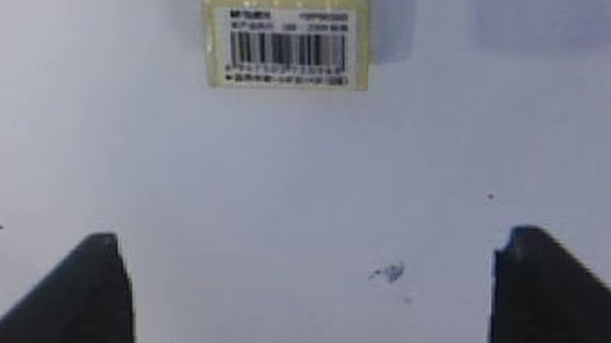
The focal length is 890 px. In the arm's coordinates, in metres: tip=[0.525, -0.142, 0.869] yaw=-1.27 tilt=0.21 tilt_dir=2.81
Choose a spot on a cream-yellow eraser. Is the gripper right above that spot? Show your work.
Cream-yellow eraser: at (283, 29)
Going straight down, the gripper lands at: (337, 32)
Offset right in the image ≈ -0.011 m
Offset up in the image ≈ -0.001 m
Image right, in the arm's axes = (cos(yaw), sin(yaw)) = (cos(-1.27), sin(-1.27)) = (0.296, -0.955)
Image up, in the arm's axes = (-sin(yaw), cos(yaw)) = (0.955, 0.296)
Move = offset right × image right + offset up × image up = -0.011 × (0.296, -0.955) + (-0.001) × (0.955, 0.296) = (-0.004, 0.010) m
Target = tip + move = (0.525, -0.142) + (-0.004, 0.010) = (0.521, -0.132) m
Length of the move = √((-0.004)² + 0.010²) = 0.011 m
Lined up (within 0.02 m)? 0.011 < 0.02, so yes
